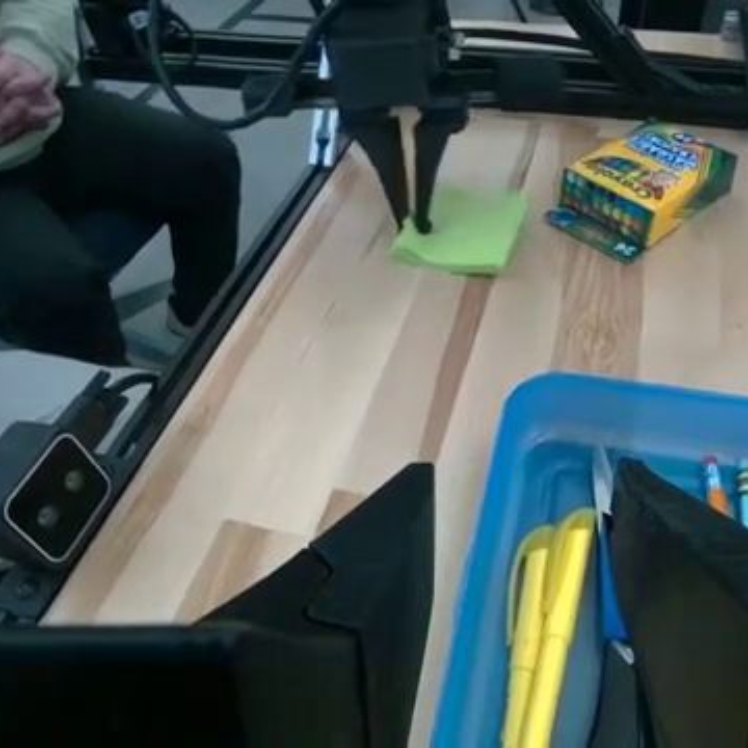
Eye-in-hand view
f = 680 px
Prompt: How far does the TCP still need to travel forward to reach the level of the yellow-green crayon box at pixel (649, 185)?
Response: 34 cm

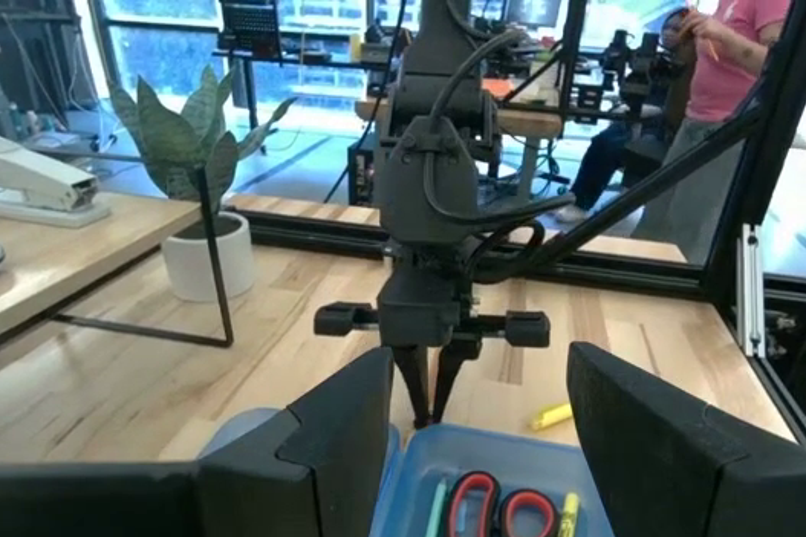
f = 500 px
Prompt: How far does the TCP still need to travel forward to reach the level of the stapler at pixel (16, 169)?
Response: 26 cm

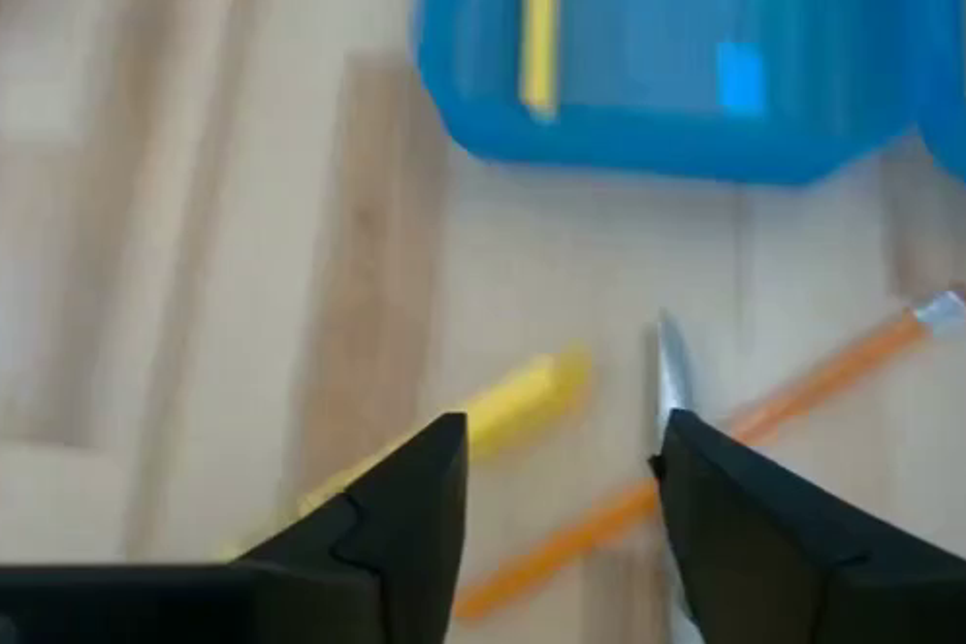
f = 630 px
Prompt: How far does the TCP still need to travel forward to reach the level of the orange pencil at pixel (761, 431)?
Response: 7 cm

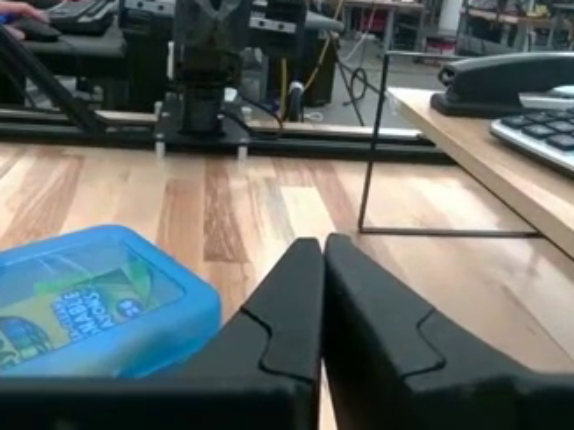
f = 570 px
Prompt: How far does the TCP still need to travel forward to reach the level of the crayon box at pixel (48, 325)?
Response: 16 cm

